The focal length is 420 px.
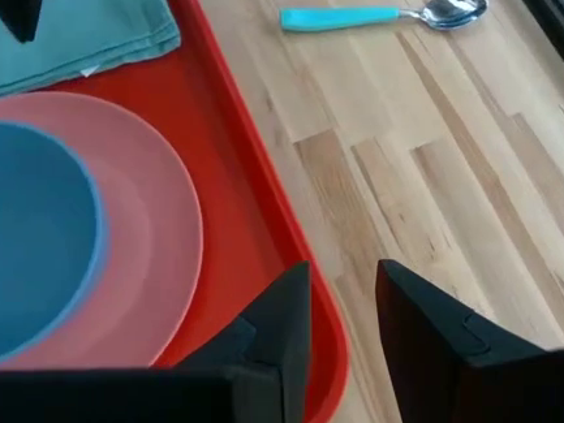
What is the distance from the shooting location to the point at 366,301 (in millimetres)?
326

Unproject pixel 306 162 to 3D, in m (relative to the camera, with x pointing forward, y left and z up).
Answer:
(0.357, -0.021, 0.042)

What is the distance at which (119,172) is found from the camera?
346mm

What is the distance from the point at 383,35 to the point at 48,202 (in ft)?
1.05

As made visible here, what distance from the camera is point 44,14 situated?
0.38m

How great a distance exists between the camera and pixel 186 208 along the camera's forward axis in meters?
0.33

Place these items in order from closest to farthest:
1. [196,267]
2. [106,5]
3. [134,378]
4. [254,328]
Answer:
1. [134,378]
2. [254,328]
3. [196,267]
4. [106,5]

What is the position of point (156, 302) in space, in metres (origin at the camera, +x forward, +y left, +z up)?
(0.317, 0.091, -0.067)

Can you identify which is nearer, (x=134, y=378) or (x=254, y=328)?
(x=134, y=378)

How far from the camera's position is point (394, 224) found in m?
0.34

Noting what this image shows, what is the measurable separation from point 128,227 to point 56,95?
126 mm

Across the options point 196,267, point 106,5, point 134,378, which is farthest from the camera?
point 106,5

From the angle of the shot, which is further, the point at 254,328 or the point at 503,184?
the point at 503,184

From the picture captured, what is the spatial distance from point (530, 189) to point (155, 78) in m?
0.34

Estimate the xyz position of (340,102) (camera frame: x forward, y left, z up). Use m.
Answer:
(0.373, -0.053, 0.097)

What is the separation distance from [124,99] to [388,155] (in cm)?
23.2

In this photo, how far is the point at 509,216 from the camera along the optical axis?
0.35 metres

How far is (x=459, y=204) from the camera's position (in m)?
0.35

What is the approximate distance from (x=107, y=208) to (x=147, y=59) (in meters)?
0.14

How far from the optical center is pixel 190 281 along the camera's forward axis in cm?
31.5

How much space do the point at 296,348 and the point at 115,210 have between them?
29.7 cm

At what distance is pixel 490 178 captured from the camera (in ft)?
1.17

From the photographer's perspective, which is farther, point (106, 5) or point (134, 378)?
point (106, 5)
